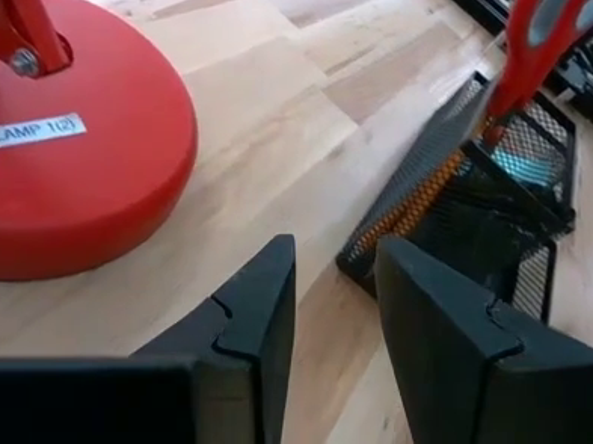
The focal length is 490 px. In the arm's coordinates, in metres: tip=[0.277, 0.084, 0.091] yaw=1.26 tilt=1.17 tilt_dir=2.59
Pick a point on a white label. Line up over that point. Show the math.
White label: pixel (64, 126)
Spot straight below the gripper: (188, 405)
Error right in the picture ~ -0.075 m
Error up in the picture ~ 0.086 m
Picture right, in the arm's axes = (cos(yaw), sin(yaw)) = (cos(1.26), sin(1.26)) = (0.306, 0.952)
Picture up, in the arm's axes = (-sin(yaw), cos(yaw)) = (-0.952, 0.306)
Move = error right * picture right + error up * picture up = -0.075 * (0.306, 0.952) + 0.086 * (-0.952, 0.306) = (-0.105, -0.045) m
Target = tip + move = (0.277, 0.084) + (-0.105, -0.045) = (0.172, 0.039) m
Distance to move = sqrt((-0.105)**2 + (-0.045)**2) = 0.114 m
Lined up to begin with (within 0.02 m)? 0.114 >= 0.02, so no
